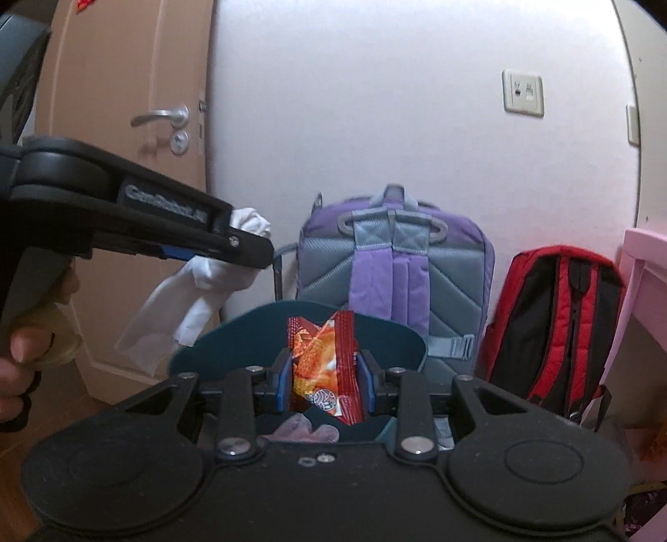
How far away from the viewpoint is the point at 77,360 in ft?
3.026

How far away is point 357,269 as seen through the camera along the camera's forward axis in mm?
410

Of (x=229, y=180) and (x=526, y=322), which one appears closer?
(x=526, y=322)

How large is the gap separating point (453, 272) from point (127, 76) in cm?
87.4

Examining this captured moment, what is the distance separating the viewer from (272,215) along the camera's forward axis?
697 mm

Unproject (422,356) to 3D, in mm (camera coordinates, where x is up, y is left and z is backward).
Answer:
(-76, -98, -310)

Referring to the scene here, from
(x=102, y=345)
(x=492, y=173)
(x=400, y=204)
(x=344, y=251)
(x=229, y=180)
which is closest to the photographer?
(x=400, y=204)

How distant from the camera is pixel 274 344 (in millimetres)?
410

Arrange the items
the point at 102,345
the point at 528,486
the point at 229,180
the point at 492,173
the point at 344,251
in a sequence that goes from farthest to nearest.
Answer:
the point at 102,345 > the point at 229,180 > the point at 492,173 > the point at 344,251 > the point at 528,486

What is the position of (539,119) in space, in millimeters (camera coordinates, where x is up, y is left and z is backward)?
(304, -391, -418)

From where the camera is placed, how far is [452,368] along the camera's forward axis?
46.4 centimetres

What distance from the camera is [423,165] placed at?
542 mm

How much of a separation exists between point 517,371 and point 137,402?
0.579 m

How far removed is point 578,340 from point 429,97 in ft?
1.731

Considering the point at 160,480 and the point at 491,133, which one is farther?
the point at 491,133

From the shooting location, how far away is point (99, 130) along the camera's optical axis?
599 millimetres

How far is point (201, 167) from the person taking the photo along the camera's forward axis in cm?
63.2

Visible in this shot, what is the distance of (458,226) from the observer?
0.383 meters

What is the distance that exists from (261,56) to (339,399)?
2.433 feet

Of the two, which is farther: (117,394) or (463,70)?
(117,394)

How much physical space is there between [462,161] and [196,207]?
0.548 metres

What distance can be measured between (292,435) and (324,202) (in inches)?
17.98

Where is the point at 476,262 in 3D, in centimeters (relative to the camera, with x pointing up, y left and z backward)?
(3.0, -20.1, -38.9)
